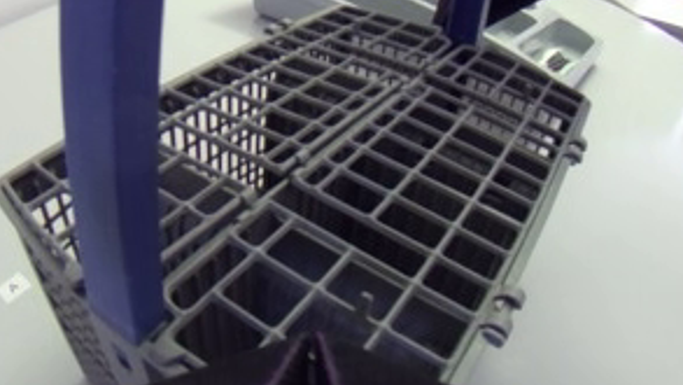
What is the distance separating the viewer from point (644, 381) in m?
0.26

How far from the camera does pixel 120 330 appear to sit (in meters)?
0.12

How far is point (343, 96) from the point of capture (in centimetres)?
20.9

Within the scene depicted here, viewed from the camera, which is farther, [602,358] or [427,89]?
[602,358]

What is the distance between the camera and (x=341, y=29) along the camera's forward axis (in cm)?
25.4

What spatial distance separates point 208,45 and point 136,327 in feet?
1.40

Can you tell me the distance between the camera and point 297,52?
0.23 meters

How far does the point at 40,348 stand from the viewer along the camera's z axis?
8.94 inches

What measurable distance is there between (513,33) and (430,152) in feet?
1.55

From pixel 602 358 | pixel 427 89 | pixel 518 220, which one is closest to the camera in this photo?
pixel 518 220

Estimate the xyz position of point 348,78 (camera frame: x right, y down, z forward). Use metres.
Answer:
(0.003, -0.048, 0.219)

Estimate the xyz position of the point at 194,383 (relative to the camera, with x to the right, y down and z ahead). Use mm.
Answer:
(-21, 28, 71)

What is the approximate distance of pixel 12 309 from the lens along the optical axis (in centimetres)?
24.1

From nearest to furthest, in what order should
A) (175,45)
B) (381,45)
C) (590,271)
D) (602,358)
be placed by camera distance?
1. (381,45)
2. (602,358)
3. (590,271)
4. (175,45)

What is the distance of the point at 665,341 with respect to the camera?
0.28 m

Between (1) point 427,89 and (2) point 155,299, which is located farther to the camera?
(1) point 427,89

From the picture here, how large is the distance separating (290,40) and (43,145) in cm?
22.9

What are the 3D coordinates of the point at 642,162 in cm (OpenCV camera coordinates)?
(28.3, -3.0, 44.0)

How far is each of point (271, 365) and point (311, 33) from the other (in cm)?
19.7

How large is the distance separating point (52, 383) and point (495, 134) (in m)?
0.23

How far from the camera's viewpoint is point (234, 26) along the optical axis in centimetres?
53.8

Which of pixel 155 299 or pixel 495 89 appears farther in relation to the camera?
pixel 495 89
